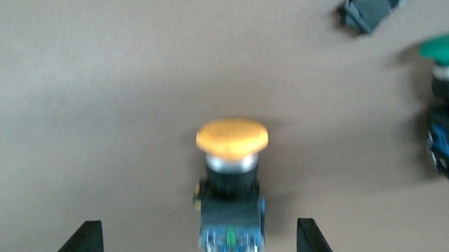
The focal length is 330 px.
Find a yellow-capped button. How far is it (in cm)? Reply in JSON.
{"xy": [230, 139], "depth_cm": 17.7}
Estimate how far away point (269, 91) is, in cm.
19.1
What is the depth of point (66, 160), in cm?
21.2
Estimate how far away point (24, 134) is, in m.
0.212
